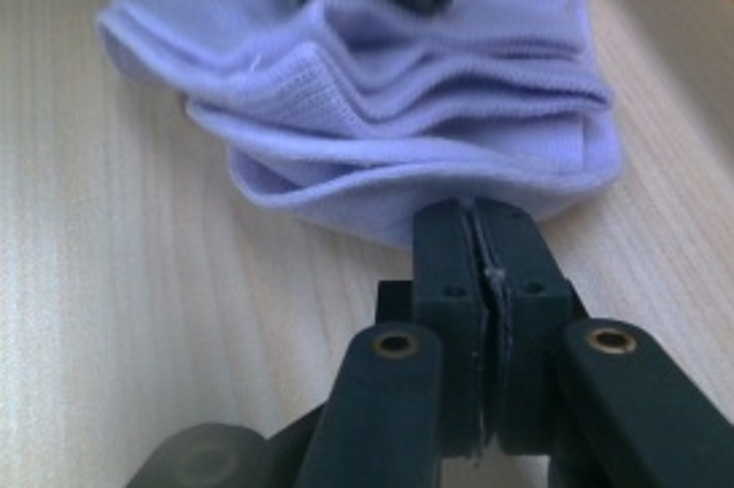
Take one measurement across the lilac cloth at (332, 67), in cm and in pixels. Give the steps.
Actual size: about 8.9 cm
Opposite edges: (120, 67), (595, 67)
Size in pixels = 595 - 120 = 475 px
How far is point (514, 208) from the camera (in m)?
0.09
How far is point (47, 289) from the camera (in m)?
0.12
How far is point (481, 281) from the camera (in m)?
0.08
